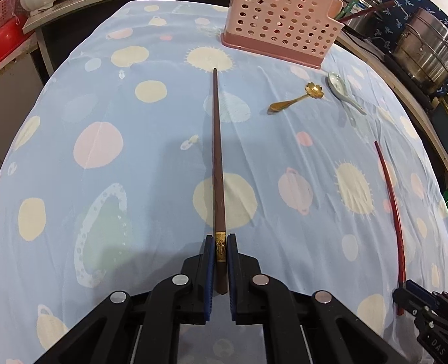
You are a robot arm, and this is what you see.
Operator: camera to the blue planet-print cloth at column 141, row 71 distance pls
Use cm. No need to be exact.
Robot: 20 cm
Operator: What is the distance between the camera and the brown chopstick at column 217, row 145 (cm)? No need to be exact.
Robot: 17 cm
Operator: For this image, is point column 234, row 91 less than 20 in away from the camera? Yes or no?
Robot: yes
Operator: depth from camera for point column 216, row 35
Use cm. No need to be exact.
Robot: 28 cm
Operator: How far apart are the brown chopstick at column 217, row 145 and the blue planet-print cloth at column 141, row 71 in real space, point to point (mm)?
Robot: 136 mm
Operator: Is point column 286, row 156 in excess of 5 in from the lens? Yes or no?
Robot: yes
